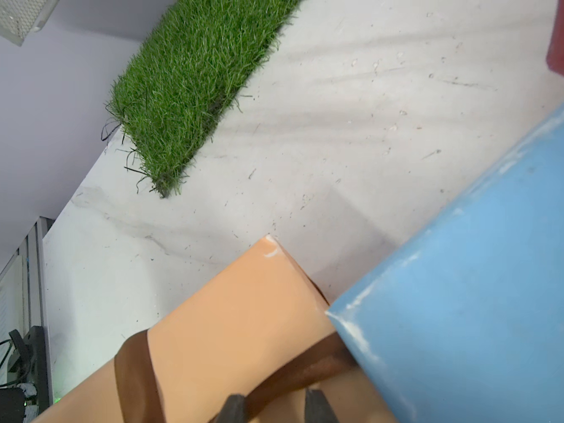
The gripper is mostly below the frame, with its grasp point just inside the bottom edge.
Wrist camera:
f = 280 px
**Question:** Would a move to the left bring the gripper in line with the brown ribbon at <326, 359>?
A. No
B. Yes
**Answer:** A

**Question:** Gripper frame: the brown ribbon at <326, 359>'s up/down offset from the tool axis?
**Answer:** Up 1.3 cm

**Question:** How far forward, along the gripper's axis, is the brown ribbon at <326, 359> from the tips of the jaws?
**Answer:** 0.8 cm

